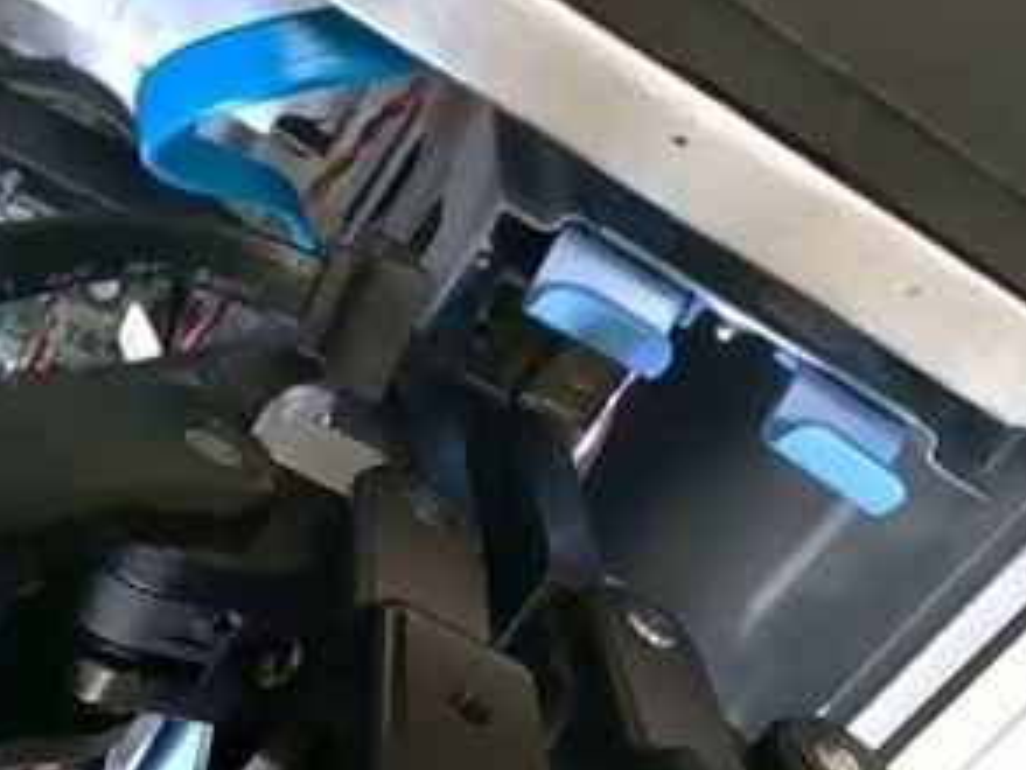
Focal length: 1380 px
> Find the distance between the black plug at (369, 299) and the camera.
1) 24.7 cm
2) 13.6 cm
2
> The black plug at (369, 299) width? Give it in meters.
0.010 m.
